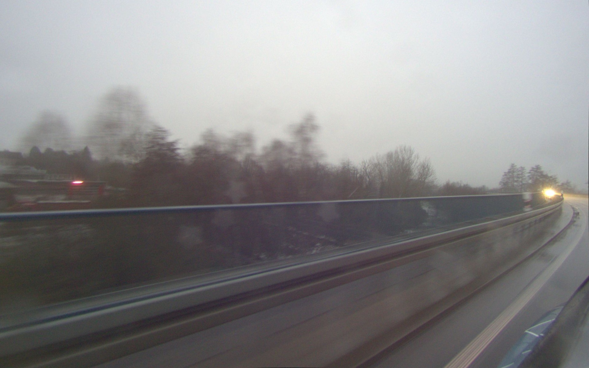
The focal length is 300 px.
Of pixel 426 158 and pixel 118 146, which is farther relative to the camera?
pixel 426 158

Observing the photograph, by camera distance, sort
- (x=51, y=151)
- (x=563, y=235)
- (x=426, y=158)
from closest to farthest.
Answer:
(x=563, y=235) → (x=51, y=151) → (x=426, y=158)

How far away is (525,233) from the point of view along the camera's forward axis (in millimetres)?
8796

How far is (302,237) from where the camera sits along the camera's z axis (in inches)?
986

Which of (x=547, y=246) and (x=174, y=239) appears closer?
(x=547, y=246)

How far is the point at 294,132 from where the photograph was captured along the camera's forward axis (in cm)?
2393

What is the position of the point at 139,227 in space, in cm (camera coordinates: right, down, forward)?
(-1178, 350, 2371)

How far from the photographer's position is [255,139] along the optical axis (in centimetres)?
2649

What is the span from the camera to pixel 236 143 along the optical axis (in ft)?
94.7

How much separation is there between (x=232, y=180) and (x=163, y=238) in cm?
942

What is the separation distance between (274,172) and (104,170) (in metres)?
12.1

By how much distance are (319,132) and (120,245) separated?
17.6m

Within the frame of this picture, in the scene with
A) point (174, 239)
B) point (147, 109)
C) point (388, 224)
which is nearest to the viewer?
point (388, 224)

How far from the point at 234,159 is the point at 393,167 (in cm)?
4446

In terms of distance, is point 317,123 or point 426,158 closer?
point 317,123

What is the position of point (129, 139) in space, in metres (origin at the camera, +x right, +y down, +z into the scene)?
(-13.20, -3.22, 24.99)

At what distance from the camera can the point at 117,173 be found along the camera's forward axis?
21.5 meters

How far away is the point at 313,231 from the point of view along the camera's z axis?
2425cm

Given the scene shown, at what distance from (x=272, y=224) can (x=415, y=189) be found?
49.3 meters

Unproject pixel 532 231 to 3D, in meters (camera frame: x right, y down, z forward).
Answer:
(7.29, 1.48, 9.17)

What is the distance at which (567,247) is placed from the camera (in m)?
7.37

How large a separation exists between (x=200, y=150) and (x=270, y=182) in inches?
486

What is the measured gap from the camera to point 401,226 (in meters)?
6.26
